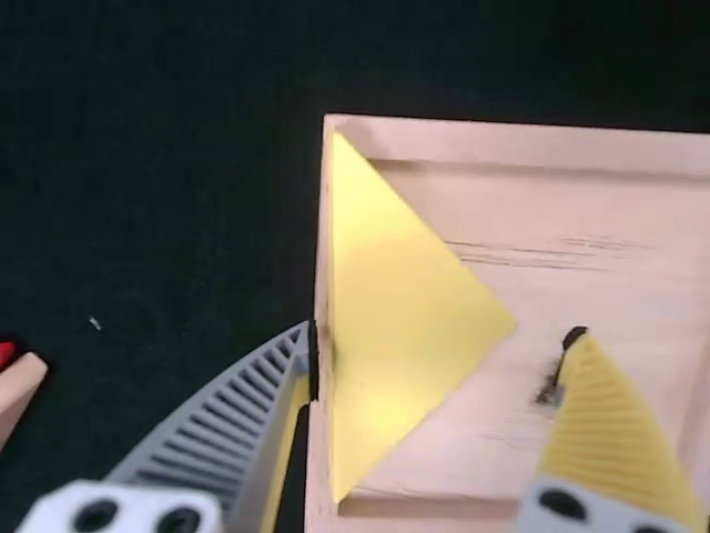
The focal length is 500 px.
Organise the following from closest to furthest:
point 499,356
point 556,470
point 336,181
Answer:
point 556,470 → point 336,181 → point 499,356

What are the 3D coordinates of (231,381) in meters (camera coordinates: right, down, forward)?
(-0.023, 0.025, 0.103)

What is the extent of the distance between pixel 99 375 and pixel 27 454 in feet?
0.113

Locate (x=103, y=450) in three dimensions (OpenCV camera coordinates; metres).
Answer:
(-0.069, 0.054, 0.145)

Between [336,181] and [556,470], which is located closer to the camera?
[556,470]

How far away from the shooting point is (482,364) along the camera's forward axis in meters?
0.141

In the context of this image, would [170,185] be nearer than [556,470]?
No

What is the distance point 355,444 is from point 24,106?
114mm

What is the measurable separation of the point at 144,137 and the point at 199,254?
0.103ft

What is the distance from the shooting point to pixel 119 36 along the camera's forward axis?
11.6 cm

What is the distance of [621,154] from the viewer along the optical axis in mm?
121

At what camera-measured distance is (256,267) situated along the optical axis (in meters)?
0.132

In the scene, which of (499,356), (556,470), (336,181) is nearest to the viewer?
(556,470)

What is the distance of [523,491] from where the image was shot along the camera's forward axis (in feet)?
0.500

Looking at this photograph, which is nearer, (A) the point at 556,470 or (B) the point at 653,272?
(A) the point at 556,470

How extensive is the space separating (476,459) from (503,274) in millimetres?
57

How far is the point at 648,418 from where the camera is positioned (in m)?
0.095

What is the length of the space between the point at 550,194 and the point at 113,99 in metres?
0.109

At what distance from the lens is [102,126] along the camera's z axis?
0.121 metres

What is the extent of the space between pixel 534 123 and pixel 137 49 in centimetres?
9.6

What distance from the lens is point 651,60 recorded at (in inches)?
4.74

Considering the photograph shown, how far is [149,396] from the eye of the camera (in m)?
0.141

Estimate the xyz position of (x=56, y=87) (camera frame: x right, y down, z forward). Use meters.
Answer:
(-0.067, -0.040, 0.118)
